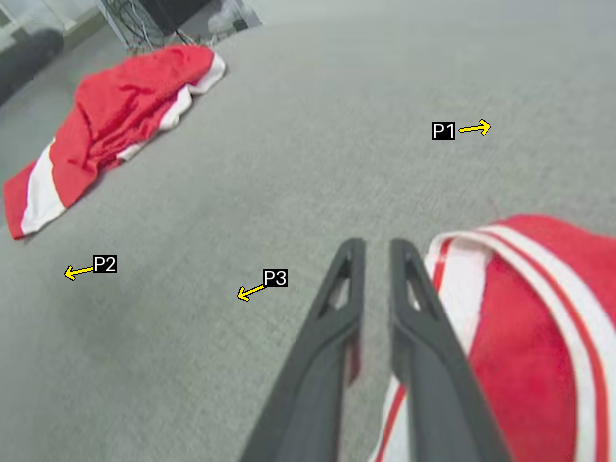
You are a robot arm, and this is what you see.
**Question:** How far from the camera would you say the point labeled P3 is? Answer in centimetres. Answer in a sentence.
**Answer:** The z-distance from the camera to the point labeled P3 is 24.2 cm.

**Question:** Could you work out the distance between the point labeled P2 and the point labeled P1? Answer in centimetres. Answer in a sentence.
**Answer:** The segment joining the point labeled P2 and the point labeled P1 has a length of 31.2 cm.

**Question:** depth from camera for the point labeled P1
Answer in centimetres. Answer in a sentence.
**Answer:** The scene depth at the point labeled P1 is 23.4 cm.

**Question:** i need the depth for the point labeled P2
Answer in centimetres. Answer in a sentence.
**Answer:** The camera sees the point labeled P2 at a depth of 35.4 cm.

